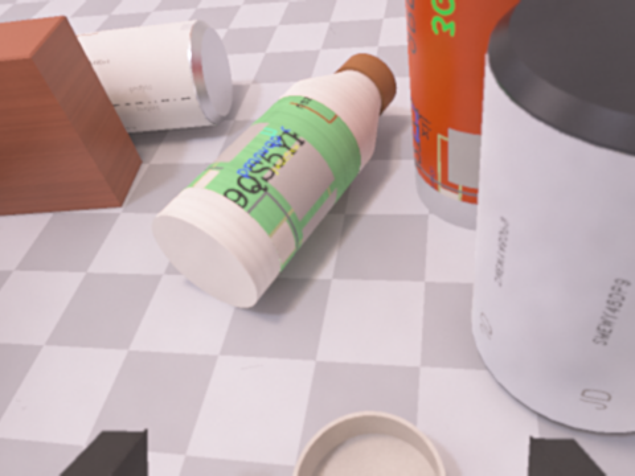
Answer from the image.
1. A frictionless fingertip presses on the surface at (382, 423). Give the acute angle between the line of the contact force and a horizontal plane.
about 1 deg
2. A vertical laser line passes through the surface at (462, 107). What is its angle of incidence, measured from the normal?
about 90 deg
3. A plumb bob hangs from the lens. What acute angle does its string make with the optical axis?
about 44 deg
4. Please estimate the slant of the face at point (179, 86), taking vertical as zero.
about 19 deg
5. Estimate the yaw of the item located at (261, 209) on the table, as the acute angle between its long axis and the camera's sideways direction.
about 58 deg
